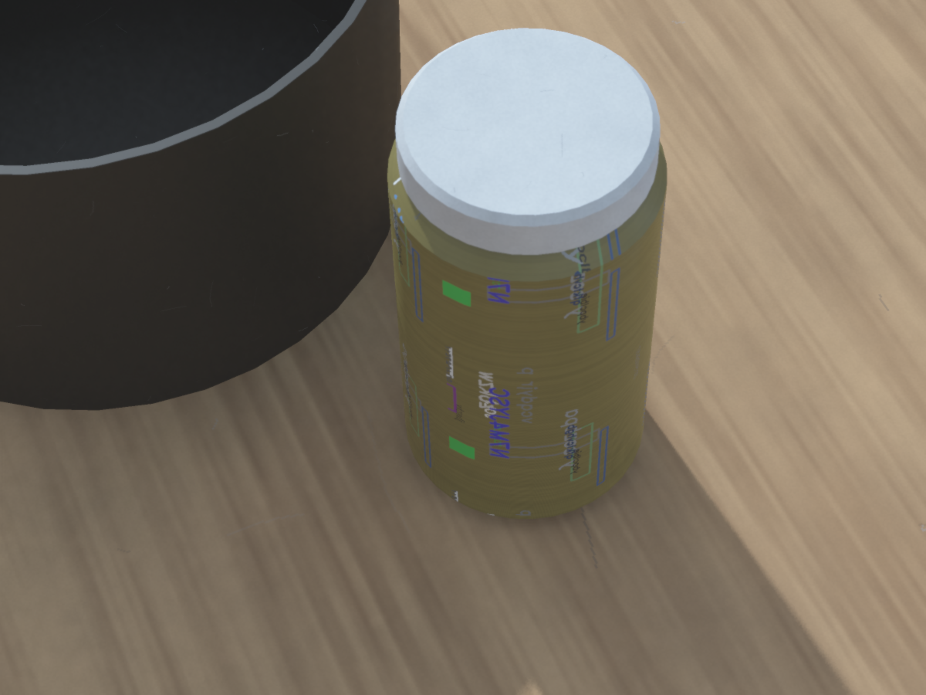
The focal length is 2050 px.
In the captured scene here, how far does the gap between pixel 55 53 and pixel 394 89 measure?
0.15 m

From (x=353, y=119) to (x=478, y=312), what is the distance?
0.10m

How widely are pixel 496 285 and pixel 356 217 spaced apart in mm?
131

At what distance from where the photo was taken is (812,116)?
2.290ft

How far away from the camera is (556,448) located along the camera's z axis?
571mm

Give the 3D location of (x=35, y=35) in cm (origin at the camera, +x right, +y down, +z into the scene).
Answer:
(-15.0, -10.9, 72.1)

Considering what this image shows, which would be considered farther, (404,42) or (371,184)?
(404,42)

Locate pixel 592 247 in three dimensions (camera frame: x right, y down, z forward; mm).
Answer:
(32, -25, 509)

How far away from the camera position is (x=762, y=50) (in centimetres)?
71.6

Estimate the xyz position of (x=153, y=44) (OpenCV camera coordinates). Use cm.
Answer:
(-10.8, -10.6, 71.8)

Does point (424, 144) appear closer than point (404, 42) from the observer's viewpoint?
Yes

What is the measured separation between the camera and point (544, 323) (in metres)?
0.52

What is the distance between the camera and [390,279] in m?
0.66

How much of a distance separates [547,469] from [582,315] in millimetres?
71

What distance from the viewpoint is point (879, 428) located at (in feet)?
2.05

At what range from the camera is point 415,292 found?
1.760ft

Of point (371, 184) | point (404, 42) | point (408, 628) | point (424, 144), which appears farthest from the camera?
point (404, 42)

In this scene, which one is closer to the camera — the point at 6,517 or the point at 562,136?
the point at 562,136

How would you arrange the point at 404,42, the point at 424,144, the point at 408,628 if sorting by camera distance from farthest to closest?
1. the point at 404,42
2. the point at 408,628
3. the point at 424,144

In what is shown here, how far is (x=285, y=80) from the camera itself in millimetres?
555

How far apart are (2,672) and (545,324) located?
0.19 meters

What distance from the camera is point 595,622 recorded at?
0.59m

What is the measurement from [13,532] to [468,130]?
0.20 m
